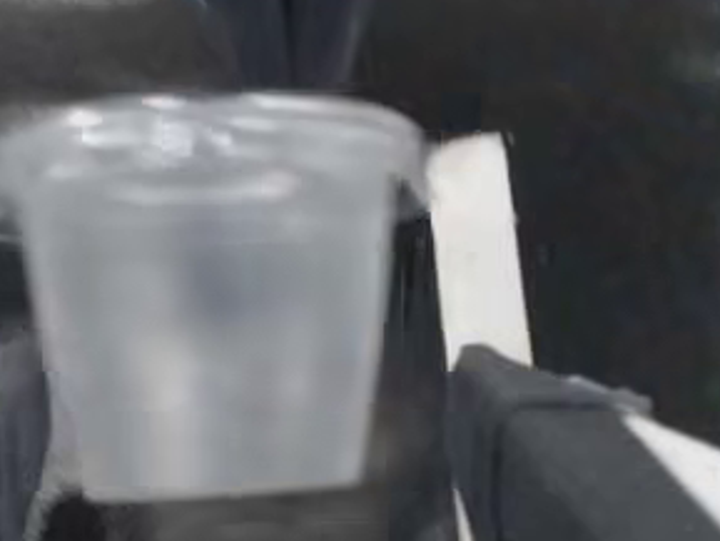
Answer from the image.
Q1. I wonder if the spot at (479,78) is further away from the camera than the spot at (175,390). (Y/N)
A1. Y

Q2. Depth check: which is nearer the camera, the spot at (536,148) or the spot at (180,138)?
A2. spot at (180,138)

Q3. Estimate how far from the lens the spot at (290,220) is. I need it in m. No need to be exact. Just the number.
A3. 0.14

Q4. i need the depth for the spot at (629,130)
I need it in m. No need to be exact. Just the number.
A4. 0.19

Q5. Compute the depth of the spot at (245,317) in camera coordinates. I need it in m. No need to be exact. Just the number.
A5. 0.14

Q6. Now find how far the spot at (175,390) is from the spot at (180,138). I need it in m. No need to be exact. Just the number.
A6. 0.02

